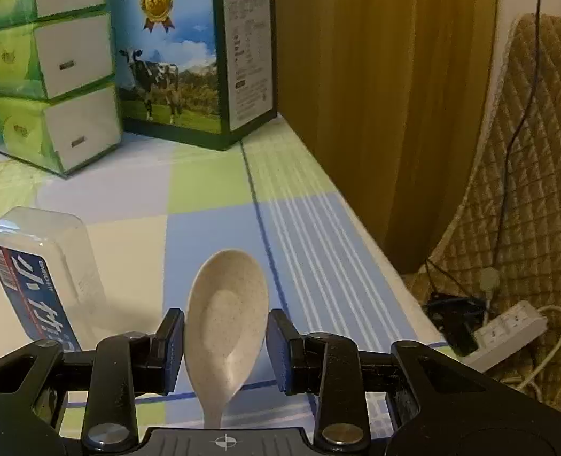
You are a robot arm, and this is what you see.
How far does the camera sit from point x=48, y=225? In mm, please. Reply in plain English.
The estimated depth of point x=48, y=225 from the camera is 170 mm.

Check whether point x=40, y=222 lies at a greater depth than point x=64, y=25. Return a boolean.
false

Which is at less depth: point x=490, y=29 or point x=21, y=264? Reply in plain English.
Of point x=490, y=29 and point x=21, y=264, the lower depth value goes to point x=21, y=264.

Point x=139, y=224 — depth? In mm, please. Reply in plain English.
Along the camera's viewing axis, point x=139, y=224 is 317 mm out.

